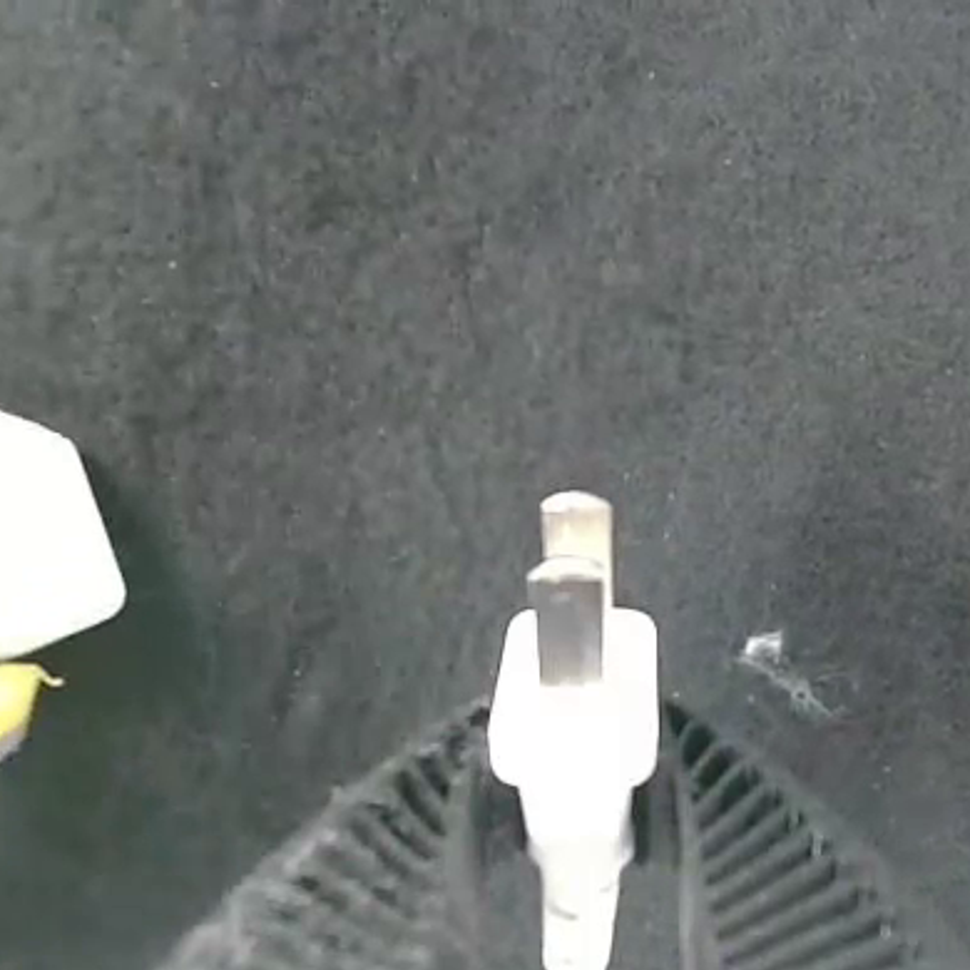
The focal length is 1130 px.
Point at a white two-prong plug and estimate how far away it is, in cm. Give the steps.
Location: (573, 727)
Opposite edges: (492, 726), (654, 749)
Span in pixels = √((654 - 492)² + (749 - 726)²) = 164 px
Actual span ≈ 1.7 cm
Depth = focal length × actual span / span in pixels = 1130 × 1.7 / 164 = 11.7 cm
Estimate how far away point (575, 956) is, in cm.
12.2
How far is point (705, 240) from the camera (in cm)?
17.7
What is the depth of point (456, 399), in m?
0.17
